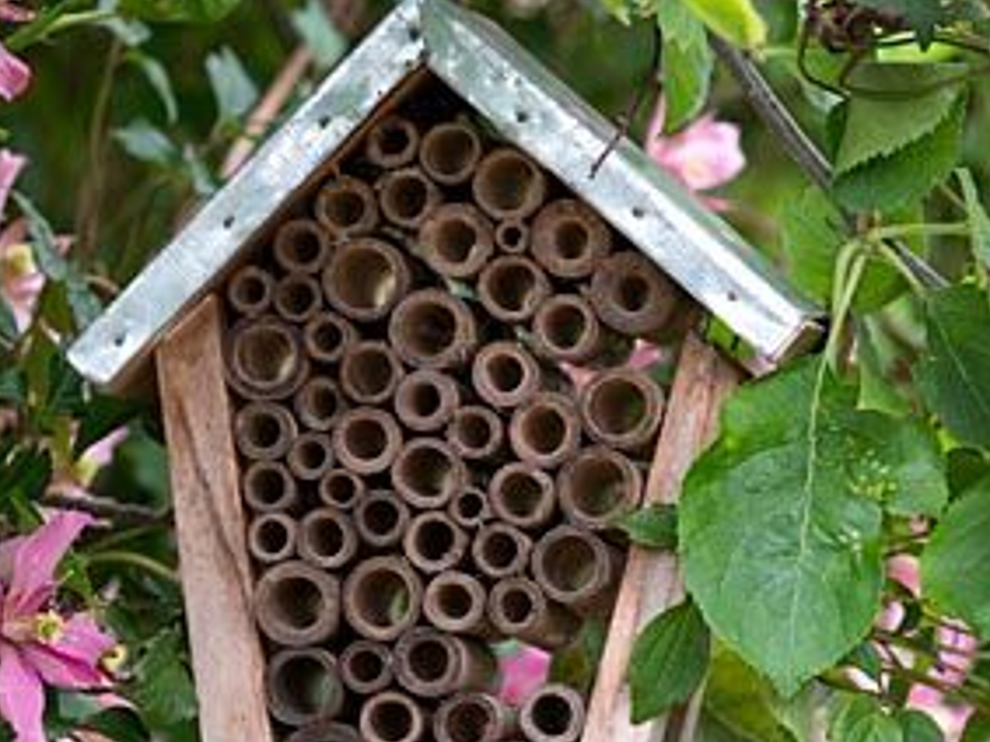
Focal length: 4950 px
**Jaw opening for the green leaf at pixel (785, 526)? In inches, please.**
I'd put it at 1.9 inches.

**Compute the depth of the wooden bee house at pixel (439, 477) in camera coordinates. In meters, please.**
1.257 meters, roughly.

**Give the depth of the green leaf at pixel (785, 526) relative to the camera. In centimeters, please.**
Maybe 117.9 centimeters.

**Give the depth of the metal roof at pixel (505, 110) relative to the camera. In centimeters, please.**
I'd estimate 123.2 centimeters.

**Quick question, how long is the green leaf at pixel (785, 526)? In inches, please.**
Looks like 3.1 inches.

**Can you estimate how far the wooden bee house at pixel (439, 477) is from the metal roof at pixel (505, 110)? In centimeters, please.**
That's roughly 9.6 centimeters.

